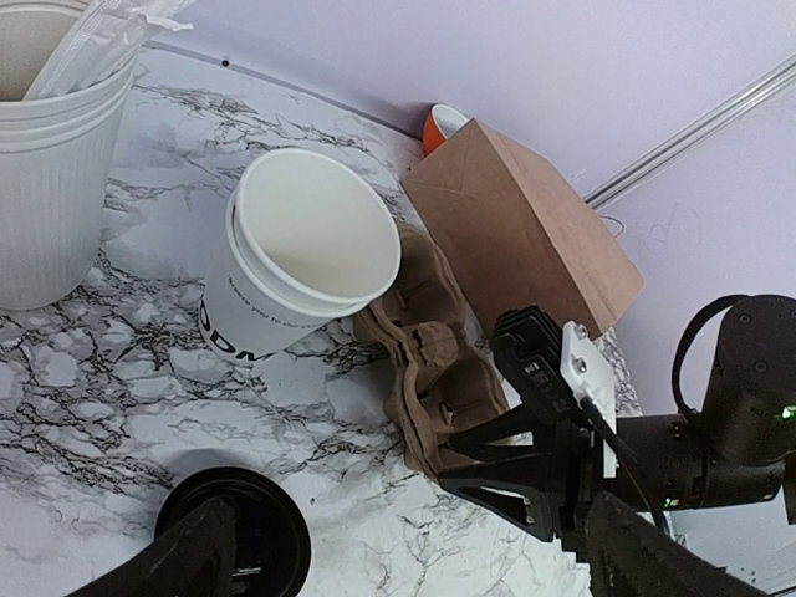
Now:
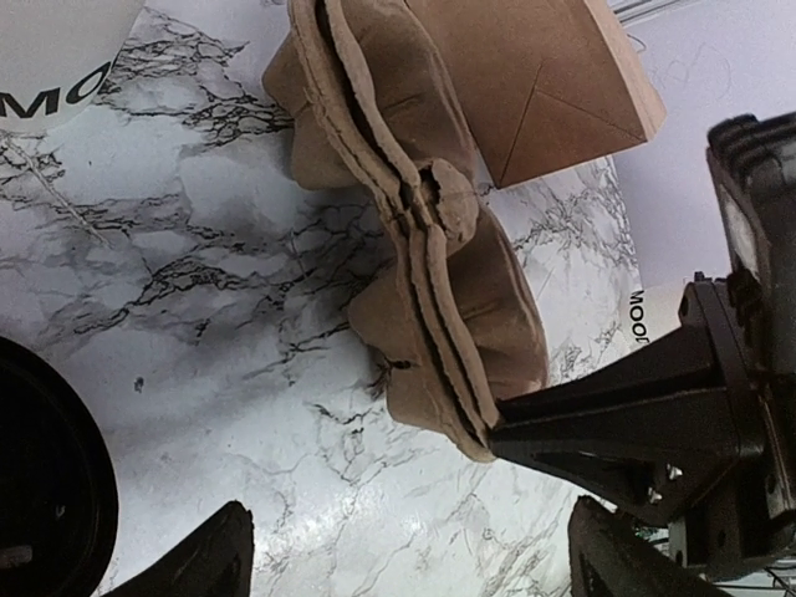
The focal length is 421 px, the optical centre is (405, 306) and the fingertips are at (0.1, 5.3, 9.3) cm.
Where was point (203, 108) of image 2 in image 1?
[333, 351]
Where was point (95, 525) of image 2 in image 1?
[296, 563]
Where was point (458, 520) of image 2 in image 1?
[492, 596]
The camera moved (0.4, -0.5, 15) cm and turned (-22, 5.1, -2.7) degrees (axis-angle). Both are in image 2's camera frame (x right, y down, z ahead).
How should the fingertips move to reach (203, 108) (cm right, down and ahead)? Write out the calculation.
In image 1: (333, 351)
Lens distortion: too large to triangulate
Estimated depth ≈ 15.2 cm
Right of the camera ≈ -8.7 cm
Down from the camera ≈ -8.5 cm
From the fingertips = (right, down, depth) − fingertips = (-8.7, -8.5, 15.2) − (0.1, 5.3, 9.3) = (-8.8, -13.8, 5.9) cm
Between the fingers? no
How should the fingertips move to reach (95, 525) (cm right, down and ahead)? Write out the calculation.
In image 1: (296, 563)
Lens distortion: too large to triangulate
Estimated depth ≈ 8.8 cm
Right of the camera ≈ -9.1 cm
Down from the camera ≈ 6.4 cm
From the fingertips = (right, down, depth) − fingertips = (-9.1, 6.4, 8.8) − (0.1, 5.3, 9.3) = (-9.2, 1.1, -0.5) cm
Between the fingers? no
